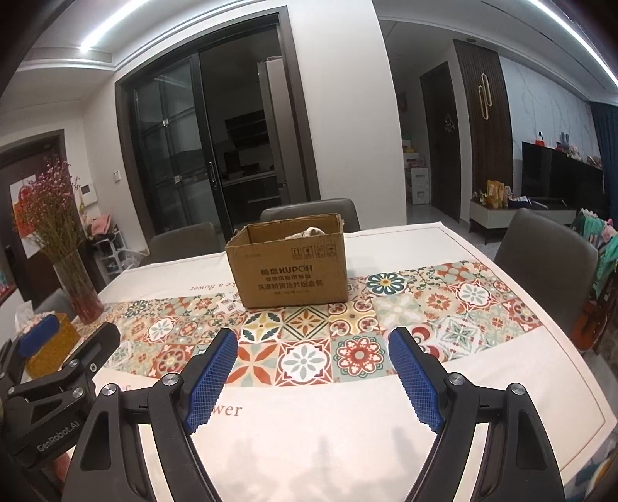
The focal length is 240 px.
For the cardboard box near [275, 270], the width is 9in.
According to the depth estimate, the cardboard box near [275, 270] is 18in from the camera.
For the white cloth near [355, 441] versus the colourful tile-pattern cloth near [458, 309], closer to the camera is the white cloth.
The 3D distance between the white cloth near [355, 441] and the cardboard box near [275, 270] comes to 13in.
